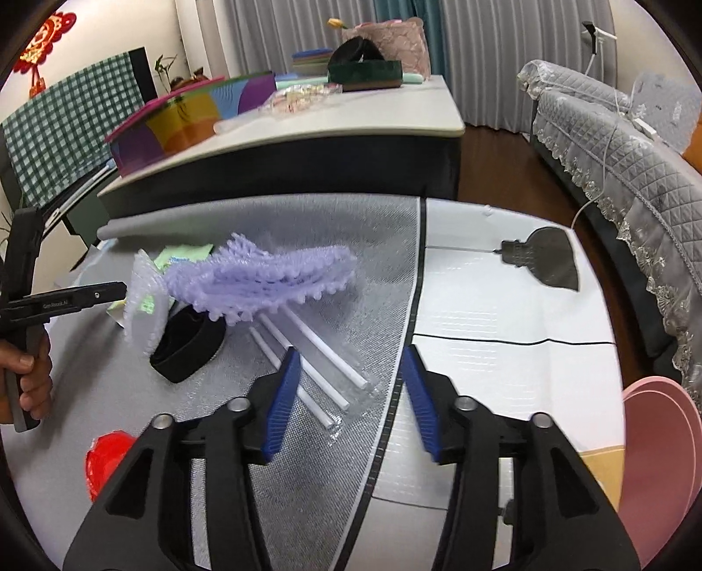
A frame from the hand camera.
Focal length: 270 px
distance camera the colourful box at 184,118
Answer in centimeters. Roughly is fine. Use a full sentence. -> The estimated depth of the colourful box at 184,118 from the camera is 23 centimeters.
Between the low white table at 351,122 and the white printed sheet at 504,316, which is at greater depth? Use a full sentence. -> Measured from the camera, the farther of the low white table at 351,122 and the white printed sheet at 504,316 is the low white table.
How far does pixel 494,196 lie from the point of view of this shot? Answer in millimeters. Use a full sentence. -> Along the camera's viewing axis, pixel 494,196 is 836 millimeters out.
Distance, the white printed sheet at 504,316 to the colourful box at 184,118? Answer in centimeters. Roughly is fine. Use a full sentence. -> A string stretched from the white printed sheet at 504,316 to the colourful box at 184,118 would measure 39 centimeters.
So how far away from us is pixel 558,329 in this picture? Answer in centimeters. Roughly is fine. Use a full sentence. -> Measured from the camera, pixel 558,329 is 13 centimeters away.
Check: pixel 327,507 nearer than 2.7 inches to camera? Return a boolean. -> False
